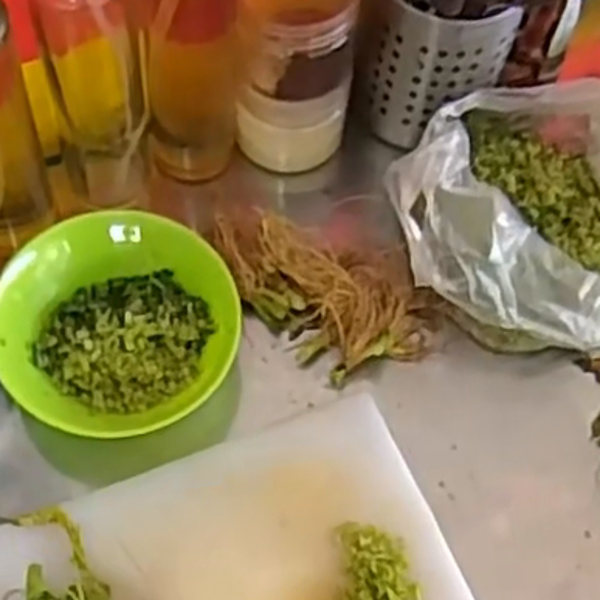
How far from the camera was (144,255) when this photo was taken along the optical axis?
0.715 meters

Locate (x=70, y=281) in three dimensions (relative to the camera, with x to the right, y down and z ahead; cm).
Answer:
(-16.3, -1.2, 69.5)

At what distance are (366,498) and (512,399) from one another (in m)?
0.141

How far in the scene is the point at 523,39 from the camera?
79.1cm

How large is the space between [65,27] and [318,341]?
10.80 inches

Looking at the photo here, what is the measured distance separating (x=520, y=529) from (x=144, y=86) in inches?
16.14

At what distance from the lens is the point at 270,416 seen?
0.698 metres

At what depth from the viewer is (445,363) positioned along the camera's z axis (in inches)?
29.03

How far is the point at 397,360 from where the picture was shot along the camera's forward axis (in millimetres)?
731

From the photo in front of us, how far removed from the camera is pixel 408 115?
0.788 metres

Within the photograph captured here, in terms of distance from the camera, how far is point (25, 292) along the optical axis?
67.5cm

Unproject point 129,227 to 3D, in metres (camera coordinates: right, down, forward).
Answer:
(-0.118, -0.048, 0.681)

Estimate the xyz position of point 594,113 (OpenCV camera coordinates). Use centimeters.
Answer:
(20.8, -12.8, 73.8)

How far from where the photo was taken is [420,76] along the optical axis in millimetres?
760

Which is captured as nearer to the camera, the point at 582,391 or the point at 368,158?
the point at 582,391

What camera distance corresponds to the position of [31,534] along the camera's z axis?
0.642m

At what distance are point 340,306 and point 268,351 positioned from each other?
0.066m

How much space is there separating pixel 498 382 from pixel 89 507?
0.314 metres

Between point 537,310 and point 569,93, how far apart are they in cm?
15.0
